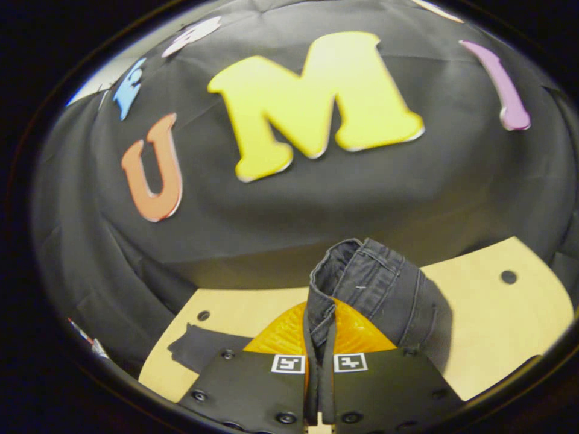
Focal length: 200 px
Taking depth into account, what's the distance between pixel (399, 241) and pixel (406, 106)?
Approximately 31.1 centimetres
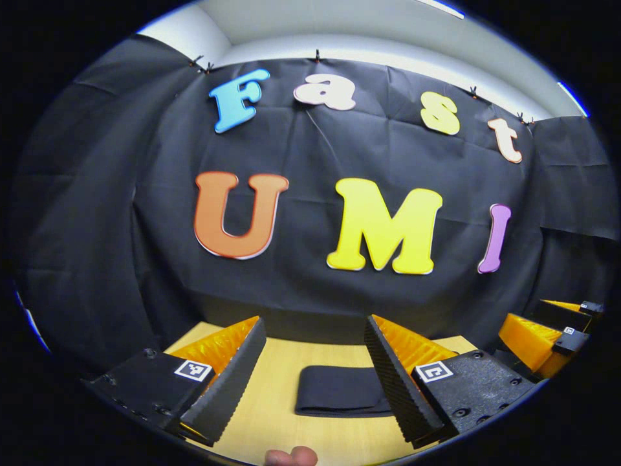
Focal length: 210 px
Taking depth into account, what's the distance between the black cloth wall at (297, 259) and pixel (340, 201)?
Approximately 21.8 centimetres
